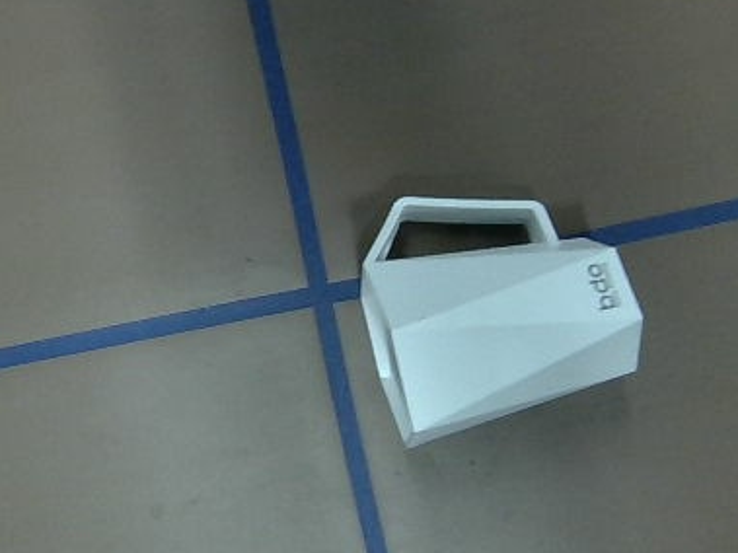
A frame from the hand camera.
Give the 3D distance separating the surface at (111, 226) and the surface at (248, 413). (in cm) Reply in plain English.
That's roughly 11.3 cm.

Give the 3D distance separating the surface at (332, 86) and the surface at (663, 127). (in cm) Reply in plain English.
That's roughly 15.9 cm.

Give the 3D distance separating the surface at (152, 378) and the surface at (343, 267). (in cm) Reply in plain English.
That's roughly 10.9 cm.

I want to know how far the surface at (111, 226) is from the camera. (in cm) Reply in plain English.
I'd estimate 42.6 cm.

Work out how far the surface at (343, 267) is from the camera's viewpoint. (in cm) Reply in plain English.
43.8 cm from the camera.

